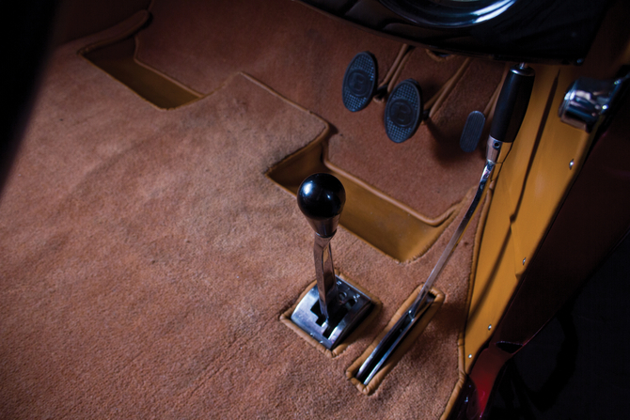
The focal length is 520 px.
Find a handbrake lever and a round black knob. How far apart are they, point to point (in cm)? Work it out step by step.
Handbrake lever: pixel (495, 156), depth ≈ 56.8 cm
Round black knob: pixel (322, 202), depth ≈ 52.9 cm
Gap in the image plane ≈ 19.6 cm
Depth gap = 56.8 − 52.9 = 3.9 cm
Straight-line distance = √(gap in the image plane² + depth gap²) = √(19.6² + 3.9²) = 20.0 cm
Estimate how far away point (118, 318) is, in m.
0.723
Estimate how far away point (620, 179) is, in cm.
46.7
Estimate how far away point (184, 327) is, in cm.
71.9
